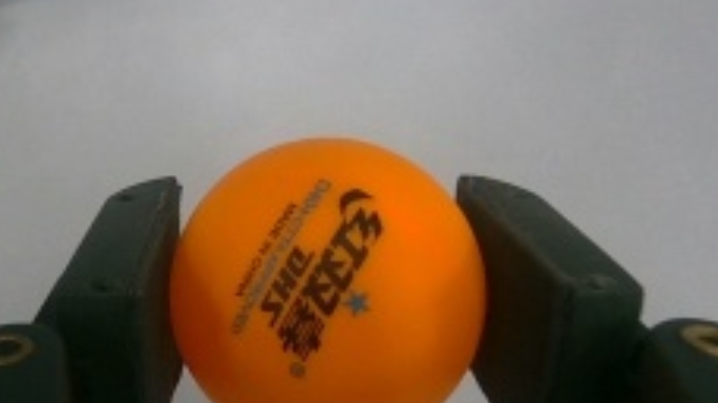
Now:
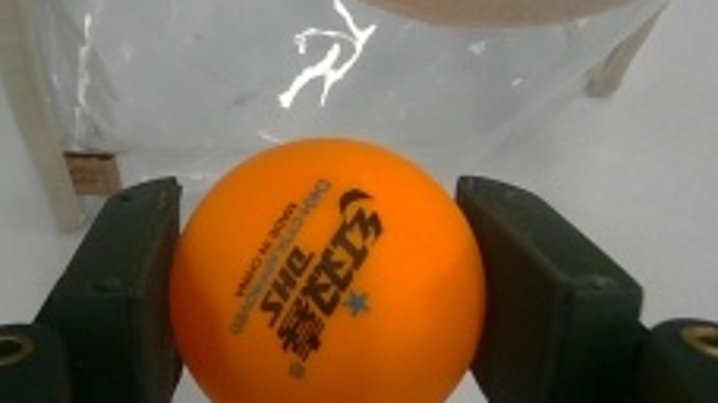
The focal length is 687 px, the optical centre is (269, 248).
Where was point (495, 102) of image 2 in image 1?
out of view
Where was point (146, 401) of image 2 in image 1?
on the gripper
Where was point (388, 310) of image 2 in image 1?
moved
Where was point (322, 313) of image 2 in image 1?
moved
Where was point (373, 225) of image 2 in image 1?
moved
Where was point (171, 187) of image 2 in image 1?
on the gripper
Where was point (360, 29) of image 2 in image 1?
out of view
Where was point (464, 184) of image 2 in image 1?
on the gripper
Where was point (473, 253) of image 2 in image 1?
on the gripper
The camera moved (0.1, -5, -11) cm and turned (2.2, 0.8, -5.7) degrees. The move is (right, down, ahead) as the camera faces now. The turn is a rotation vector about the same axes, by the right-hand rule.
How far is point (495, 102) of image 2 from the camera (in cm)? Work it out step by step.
In image 1: out of view, so can't triangulate
Depth ≈ 29.6 cm
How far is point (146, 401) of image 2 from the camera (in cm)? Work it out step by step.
In image 1: it moves with the camera, so can't triangulate
Depth ≈ 8.0 cm
